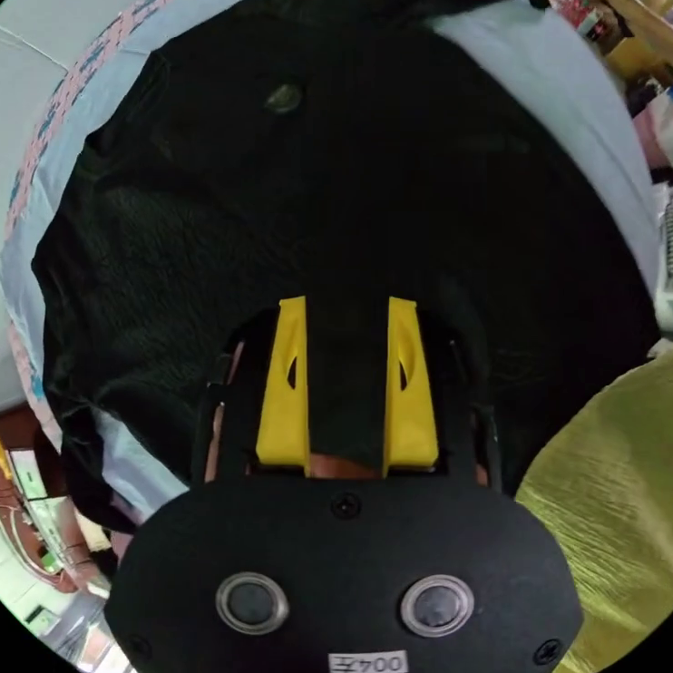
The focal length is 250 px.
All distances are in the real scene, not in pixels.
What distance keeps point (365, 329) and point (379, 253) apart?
0.069 meters

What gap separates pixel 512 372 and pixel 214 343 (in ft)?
0.980

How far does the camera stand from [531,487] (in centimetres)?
24.2

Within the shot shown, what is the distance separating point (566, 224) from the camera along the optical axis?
191mm

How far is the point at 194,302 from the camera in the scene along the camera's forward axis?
23.0cm

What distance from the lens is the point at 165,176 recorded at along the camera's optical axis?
0.660 feet

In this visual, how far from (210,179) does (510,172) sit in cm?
30.4

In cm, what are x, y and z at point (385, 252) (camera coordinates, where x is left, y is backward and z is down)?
(-4.3, -21.5, -7.3)

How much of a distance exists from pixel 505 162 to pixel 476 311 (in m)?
0.160

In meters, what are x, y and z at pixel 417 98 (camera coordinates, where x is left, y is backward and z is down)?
(-0.083, -0.182, -0.242)

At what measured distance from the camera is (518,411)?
0.752ft

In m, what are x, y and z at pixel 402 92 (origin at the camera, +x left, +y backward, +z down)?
(-0.067, -0.182, -0.249)

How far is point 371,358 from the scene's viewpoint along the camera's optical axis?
0.231 metres

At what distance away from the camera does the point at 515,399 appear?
0.227 m

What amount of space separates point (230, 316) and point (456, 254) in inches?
8.62

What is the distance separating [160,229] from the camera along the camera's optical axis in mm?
214

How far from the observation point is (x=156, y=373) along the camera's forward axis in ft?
0.808

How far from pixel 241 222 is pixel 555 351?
348mm
